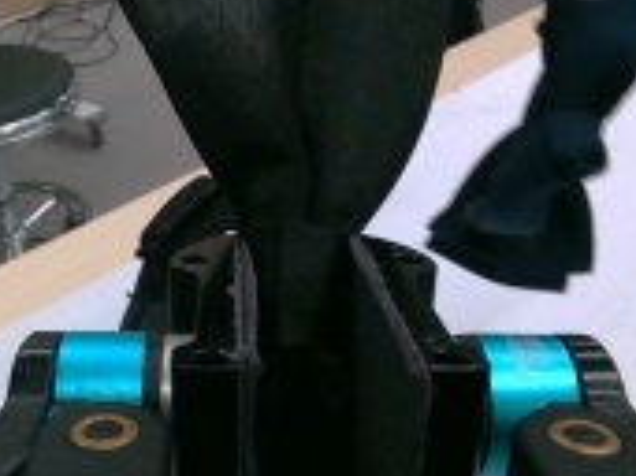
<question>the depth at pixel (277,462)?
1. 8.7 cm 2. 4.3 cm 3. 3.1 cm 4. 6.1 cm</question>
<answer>1</answer>
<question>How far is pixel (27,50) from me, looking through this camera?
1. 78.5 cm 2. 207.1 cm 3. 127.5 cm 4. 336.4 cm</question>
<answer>3</answer>
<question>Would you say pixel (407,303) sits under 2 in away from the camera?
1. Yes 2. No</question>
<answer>2</answer>
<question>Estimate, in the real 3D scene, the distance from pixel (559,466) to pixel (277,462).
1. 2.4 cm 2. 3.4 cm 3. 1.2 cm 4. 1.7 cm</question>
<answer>2</answer>
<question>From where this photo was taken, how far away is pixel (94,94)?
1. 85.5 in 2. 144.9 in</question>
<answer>1</answer>
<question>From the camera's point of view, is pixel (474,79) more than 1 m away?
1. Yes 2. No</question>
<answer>2</answer>
